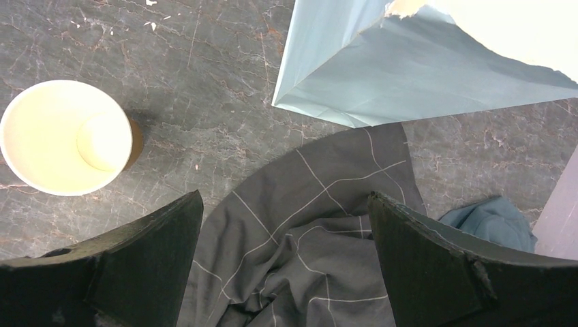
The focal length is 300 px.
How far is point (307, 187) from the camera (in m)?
0.350
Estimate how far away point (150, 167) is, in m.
0.322
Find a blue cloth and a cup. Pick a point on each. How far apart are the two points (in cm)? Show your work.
Blue cloth: at (490, 219), depth ~ 37.4 cm
Cup: at (67, 139), depth ~ 27.8 cm
Difference across the image ~ 47.9 cm
Depth difference = 37.4 - 27.8 = 9.6 cm
Total distance = sqrt(difference across the image**2 + depth difference**2) = sqrt(47.9**2 + 9.6**2) = 48.9 cm
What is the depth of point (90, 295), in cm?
6.5
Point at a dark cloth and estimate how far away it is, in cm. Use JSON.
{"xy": [285, 272], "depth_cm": 30.6}
